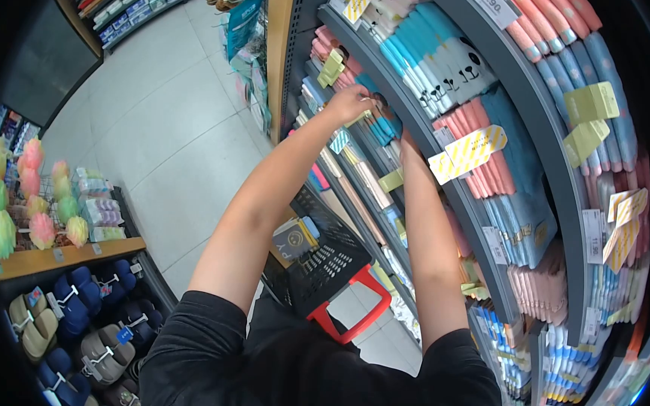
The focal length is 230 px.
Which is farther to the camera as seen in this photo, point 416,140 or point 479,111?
point 416,140

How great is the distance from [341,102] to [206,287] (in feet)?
1.22

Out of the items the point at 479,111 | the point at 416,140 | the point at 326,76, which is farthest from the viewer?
the point at 326,76

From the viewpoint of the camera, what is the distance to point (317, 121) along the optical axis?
1.200 feet

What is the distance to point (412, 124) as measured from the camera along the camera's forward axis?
1.256 ft

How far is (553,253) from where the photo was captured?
30.3cm

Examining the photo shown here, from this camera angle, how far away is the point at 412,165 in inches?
17.00

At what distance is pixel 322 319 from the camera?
0.74 metres

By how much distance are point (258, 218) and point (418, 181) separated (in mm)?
299

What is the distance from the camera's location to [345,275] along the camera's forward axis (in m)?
0.89

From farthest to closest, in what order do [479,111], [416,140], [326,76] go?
[326,76]
[416,140]
[479,111]

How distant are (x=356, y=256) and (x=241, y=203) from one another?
77.9 cm

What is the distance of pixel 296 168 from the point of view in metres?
0.34

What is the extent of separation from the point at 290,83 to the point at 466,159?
2.145 ft

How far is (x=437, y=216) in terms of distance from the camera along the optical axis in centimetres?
37.3

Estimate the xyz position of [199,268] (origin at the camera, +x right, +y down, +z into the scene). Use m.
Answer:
(-0.143, 0.074, 0.227)

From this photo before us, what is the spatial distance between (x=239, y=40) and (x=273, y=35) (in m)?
0.10

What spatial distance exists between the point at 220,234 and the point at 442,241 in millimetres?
335

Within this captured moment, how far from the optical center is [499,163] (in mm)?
286

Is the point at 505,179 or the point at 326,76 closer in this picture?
the point at 505,179

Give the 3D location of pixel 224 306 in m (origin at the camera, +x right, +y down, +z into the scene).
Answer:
(-0.099, 0.099, 0.193)

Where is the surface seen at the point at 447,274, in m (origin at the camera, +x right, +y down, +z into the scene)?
(0.199, 0.118, 0.327)
